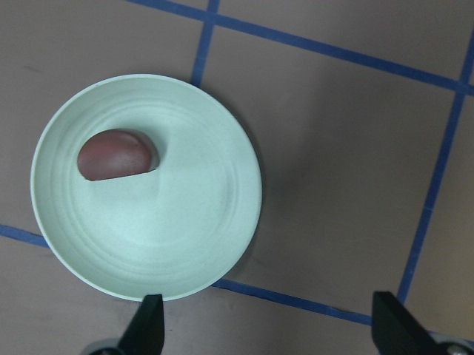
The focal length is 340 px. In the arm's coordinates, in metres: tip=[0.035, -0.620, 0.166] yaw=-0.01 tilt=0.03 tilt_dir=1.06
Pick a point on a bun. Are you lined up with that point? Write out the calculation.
Bun: pixel (116, 154)
Spot straight below the gripper: (251, 229)
Gap right in the image ≈ -0.111 m
Gap up in the image ≈ 0.069 m
Image right, in the arm's axes = (cos(yaw), sin(yaw)) = (cos(-0.01), sin(-0.01)) = (1.000, -0.010)
Image up, in the arm's axes = (-sin(yaw), cos(yaw)) = (0.010, 1.000)
Move = gap right × image right + gap up × image up = -0.111 × (1.000, -0.010) + 0.069 × (0.010, 1.000) = (-0.110, 0.070) m
Goal = tip + move = (0.035, -0.620) + (-0.110, 0.070) = (-0.075, -0.550) m
Distance to move = √((-0.110)² + 0.070²) = 0.130 m
Lined up (within 0.02 m)? 0.130 ≥ 0.02, so no
